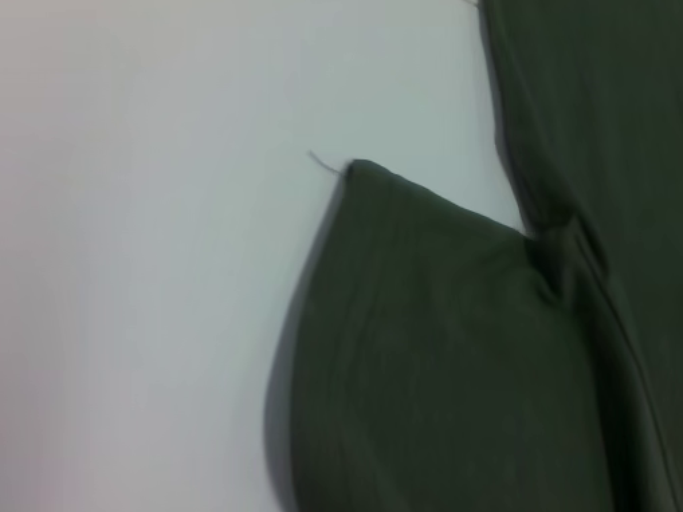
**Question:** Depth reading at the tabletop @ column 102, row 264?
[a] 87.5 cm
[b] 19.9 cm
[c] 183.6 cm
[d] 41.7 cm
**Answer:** [b]

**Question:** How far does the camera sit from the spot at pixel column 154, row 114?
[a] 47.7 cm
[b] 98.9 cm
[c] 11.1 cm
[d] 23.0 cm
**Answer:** [d]

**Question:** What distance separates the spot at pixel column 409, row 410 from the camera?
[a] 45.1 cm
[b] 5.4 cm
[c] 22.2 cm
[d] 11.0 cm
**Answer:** [c]

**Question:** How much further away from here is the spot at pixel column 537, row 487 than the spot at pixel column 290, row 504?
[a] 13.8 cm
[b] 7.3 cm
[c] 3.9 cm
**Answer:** [c]

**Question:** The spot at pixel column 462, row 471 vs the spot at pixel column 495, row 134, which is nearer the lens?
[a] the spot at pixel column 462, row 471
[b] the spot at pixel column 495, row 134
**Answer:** [a]

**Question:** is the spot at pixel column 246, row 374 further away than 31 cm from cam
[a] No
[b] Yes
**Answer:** [a]

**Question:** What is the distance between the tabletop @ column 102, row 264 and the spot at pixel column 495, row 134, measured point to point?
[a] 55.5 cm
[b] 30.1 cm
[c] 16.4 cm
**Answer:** [c]

